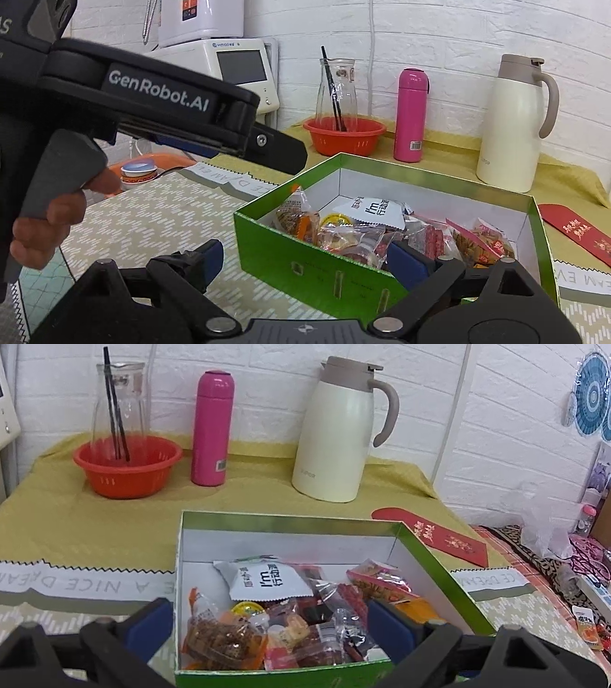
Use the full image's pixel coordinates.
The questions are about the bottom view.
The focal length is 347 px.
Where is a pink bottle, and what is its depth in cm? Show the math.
Position in the image: (213, 429)
Endpoints: (193, 427), (229, 430)
Span in pixels = sqrt((229 - 193)^2 + (430 - 427)^2) = 36 px
Real span: about 6.2 cm
Depth = focal length * real span / span in pixels = 347 * 6.2 / 36 = 59.8 cm
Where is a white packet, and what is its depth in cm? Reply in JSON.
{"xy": [266, 582], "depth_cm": 33.0}
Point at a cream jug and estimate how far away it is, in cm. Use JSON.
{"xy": [336, 434], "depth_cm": 57.7}
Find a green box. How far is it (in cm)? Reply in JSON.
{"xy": [441, 583], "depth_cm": 34.7}
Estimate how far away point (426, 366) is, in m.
0.658
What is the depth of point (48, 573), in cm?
32.5
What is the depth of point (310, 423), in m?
0.596
